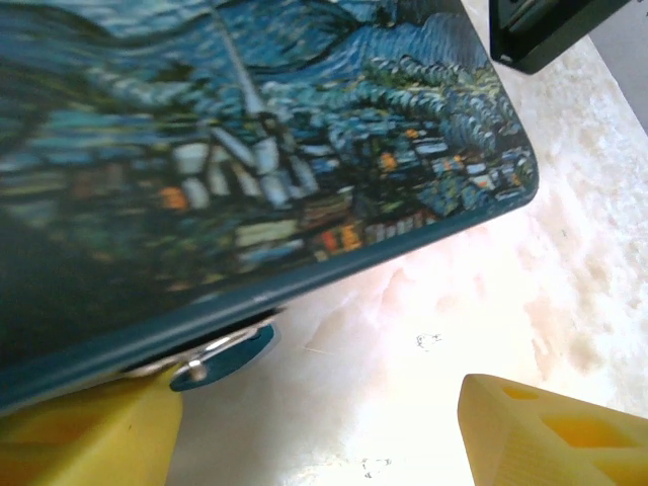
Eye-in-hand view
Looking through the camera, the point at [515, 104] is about 275 mm away.
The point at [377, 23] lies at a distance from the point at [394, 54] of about 7 mm.
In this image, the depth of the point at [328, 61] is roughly 67 mm.
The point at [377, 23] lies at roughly 74 mm from the camera.
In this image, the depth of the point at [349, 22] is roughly 71 mm.
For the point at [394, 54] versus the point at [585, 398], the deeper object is the point at [585, 398].
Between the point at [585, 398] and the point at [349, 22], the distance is 223 mm.
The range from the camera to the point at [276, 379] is 122 mm.
